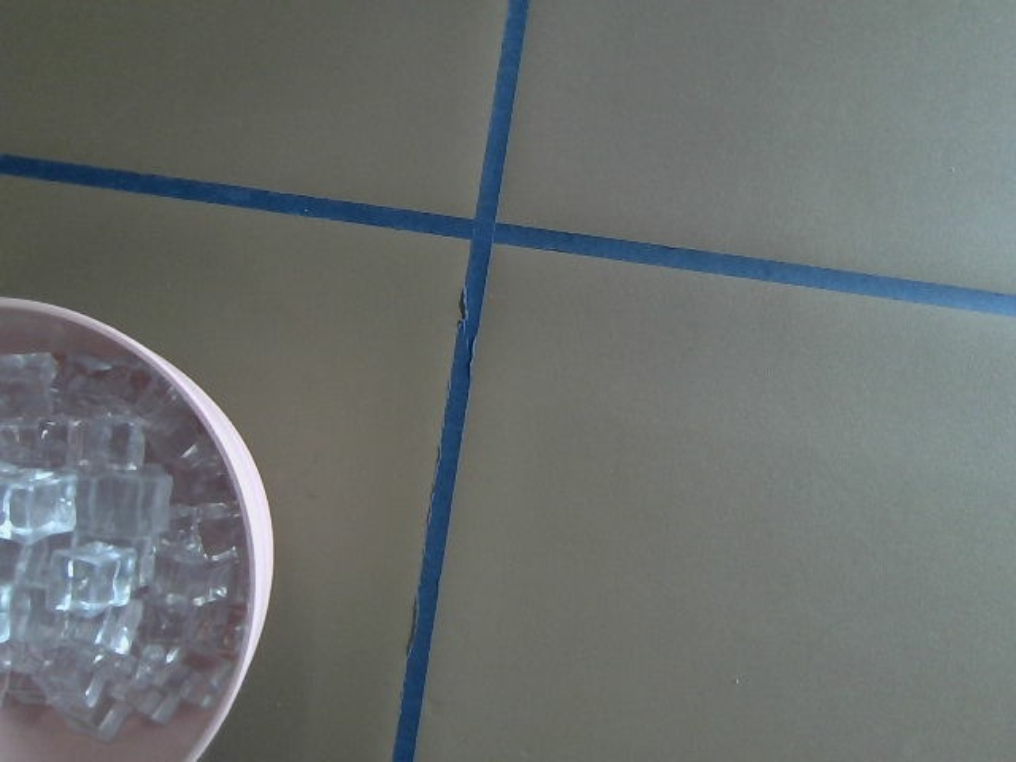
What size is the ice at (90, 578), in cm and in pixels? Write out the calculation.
True span ≈ 3.3 cm
Endpoints: (49, 572), (129, 584)
Span in the image = √((129 − 49)² + (584 − 572)²) = 81 px
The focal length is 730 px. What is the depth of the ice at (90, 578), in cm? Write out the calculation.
Depth = focal length × true span ÷ span in the image = 730 × 3.3 ÷ 81 = 29.7 cm
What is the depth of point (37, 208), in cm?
36.5
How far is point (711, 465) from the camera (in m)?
0.35
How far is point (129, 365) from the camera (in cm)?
31.0
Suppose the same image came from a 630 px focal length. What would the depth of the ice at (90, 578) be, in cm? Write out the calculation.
Depth = focal length × true span ÷ span in the image = 630 × 3.3 ÷ 81 = 25.7 cm
